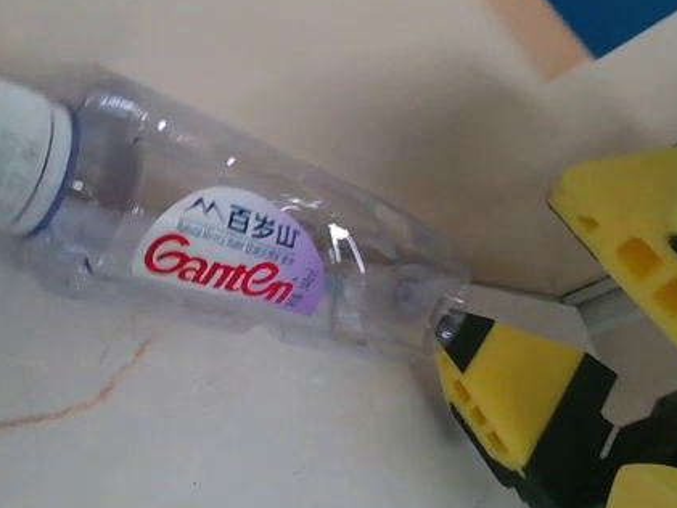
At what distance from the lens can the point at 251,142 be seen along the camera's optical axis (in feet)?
0.61

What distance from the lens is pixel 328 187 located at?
19.1 cm

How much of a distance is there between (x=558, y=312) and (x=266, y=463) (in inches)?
14.12

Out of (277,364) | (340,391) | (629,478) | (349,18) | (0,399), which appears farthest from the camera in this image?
(340,391)

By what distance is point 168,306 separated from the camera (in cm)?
18.8

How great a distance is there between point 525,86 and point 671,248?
0.302 feet

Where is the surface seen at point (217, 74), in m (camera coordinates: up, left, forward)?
(0.047, 0.032, 0.164)

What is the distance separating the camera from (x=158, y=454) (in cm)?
16.3

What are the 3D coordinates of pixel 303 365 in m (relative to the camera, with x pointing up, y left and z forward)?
(-0.040, 0.013, 0.227)

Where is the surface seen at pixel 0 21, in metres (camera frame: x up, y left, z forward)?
(0.049, 0.071, 0.126)

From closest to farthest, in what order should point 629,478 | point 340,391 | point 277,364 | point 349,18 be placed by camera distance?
1. point 629,478
2. point 349,18
3. point 277,364
4. point 340,391

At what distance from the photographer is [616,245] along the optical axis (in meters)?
0.16

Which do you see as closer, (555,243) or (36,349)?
(36,349)

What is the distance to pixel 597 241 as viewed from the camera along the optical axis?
0.545ft

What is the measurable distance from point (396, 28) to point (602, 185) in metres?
0.07

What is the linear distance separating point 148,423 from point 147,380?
12mm

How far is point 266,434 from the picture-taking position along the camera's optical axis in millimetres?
198

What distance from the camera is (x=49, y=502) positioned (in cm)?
13.5

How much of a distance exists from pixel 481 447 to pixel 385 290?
98 mm

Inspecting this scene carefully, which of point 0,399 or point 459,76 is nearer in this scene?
point 0,399

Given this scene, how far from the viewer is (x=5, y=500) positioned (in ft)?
0.42

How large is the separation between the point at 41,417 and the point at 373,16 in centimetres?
12.9

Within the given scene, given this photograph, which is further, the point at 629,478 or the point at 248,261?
the point at 248,261
